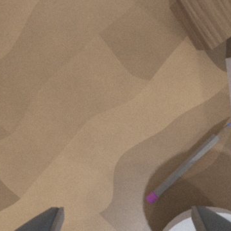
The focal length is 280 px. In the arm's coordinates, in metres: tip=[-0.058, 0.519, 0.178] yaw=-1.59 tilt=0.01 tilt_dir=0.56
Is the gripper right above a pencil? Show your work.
Pencil: pixel (186, 164)
Spot straight below the gripper: (127, 123)
Gap right in the picture ≈ 0.051 m
Gap up in the picture ≈ -0.035 m
Picture right, in the arm's axes = (cos(yaw), sin(yaw)) = (cos(-1.59), sin(-1.59)) = (-0.019, -1.000)
Picture up, in the arm's axes = (-sin(yaw), cos(yaw)) = (1.000, -0.019)
Move = gap right × picture right + gap up × picture up = 0.051 × (-0.019, -1.000) + (-0.035) × (1.000, -0.019) = (-0.036, -0.050) m
New position = tip + move = (-0.058, 0.519) + (-0.036, -0.050) = (-0.094, 0.469) m
Distance to move = √((-0.036)² + (-0.050)²) = 0.062 m
Lined up (within 0.02 m)? 0.062 ≥ 0.02, so no
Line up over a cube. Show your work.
Cube: pixel (214, 19)
Spot straight below the gripper: (127, 123)
Gap right in the picture ≈ 0.057 m
Gap up in the picture ≈ 0.081 m
Picture right, in the arm's axes = (cos(yaw), sin(yaw)) = (cos(-1.59), sin(-1.59)) = (-0.019, -1.000)
Picture up, in the arm's axes = (-sin(yaw), cos(yaw)) = (1.000, -0.019)
Move = gap right × picture right + gap up × picture up = 0.057 × (-0.019, -1.000) + 0.081 × (1.000, -0.019) = (0.080, -0.059) m
New position = tip + move = (-0.058, 0.519) + (0.080, -0.059) = (0.022, 0.460) m
Distance to move = √(0.080² + (-0.059)²) = 0.099 m
Lined up to begin with (within 0.02 m)? 0.099 ≥ 0.02, so no
